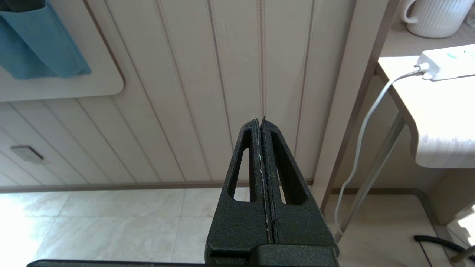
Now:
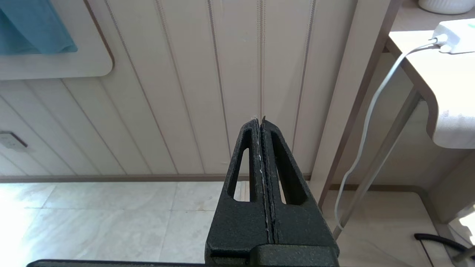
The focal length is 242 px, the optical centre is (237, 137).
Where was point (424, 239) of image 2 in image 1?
[423, 241]
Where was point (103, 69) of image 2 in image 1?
[115, 88]
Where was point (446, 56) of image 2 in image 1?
[429, 83]
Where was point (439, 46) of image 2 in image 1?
[423, 73]
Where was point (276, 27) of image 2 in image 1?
[275, 48]
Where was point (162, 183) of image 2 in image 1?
[170, 190]
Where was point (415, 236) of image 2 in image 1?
[415, 237]
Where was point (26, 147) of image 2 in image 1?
[42, 159]
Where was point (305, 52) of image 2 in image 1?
[303, 69]
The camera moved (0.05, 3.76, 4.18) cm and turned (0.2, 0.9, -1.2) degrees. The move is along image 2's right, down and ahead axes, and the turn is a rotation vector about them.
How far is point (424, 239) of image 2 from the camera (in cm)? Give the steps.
In image 1: (423, 241)
Lens distortion: small
Corrected for the turn = (423, 241) rotated by (-0.2, -0.9, 1.2) degrees = (415, 245)
Shift in x = 415 - 424 = -9 px, too small to triangulate
Depth ~ 84.3 cm
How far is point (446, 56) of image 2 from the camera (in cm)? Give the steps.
In image 1: (429, 83)
Lens distortion: small
Corrected for the turn = (429, 83) rotated by (-0.2, -0.9, 1.2) degrees = (424, 88)
Shift in y = 88 - 56 = 32 px
Pixels from centre = 88 - 137 = -49 px
Depth = (focal length * move down - pixels from centre * move ahead) / shift = (242 * 3.76 - (-49) * 4.18) / 32 = (909.92 - (-204.82)) / 32 = 1114.74 / 32 = 34.8 cm
